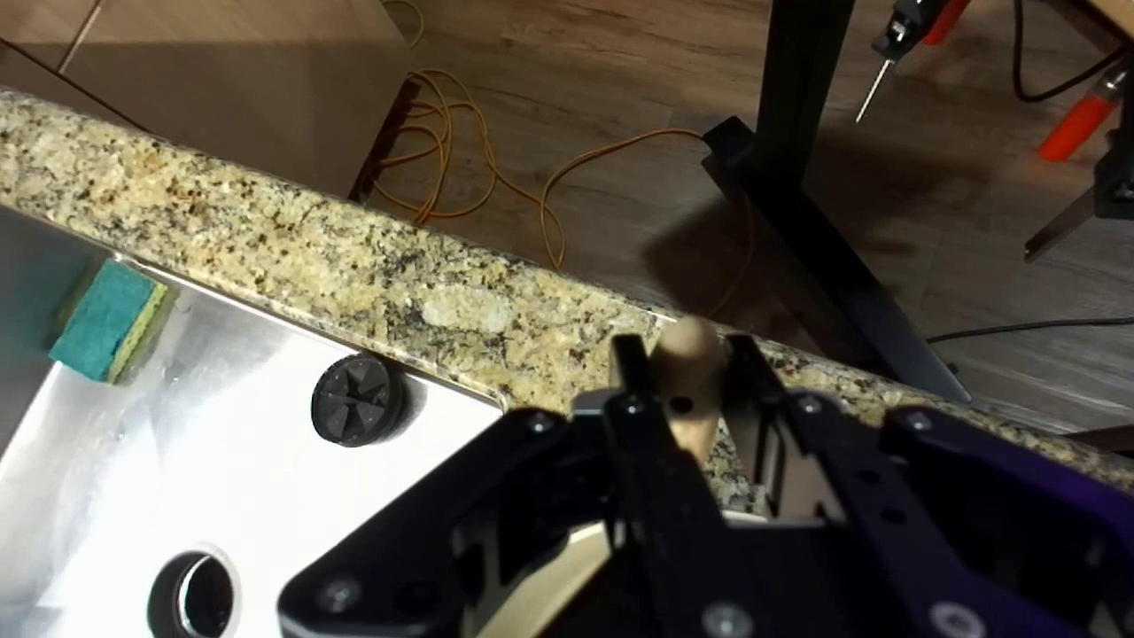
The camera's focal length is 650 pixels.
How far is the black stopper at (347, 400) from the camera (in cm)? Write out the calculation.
Real span ≈ 8.4 cm
Edge pixels: (312, 400), (403, 400)
Span in the image = 403 - 312 = 91 px
Depth = focal length · real span / span in the image = 650 · 8.4 / 91 = 60.0 cm
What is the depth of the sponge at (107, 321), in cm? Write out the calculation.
Real span ≈ 7.7 cm
Edge pixels: (77, 303), (139, 340)
Span in the image = √((139 - 77)² + (340 - 303)²) = 72 px
Depth = focal length · real span / span in the image = 650 · 7.7 / 72 = 69.5 cm
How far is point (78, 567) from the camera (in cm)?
62.2
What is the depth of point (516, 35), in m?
1.510
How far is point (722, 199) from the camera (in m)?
1.326
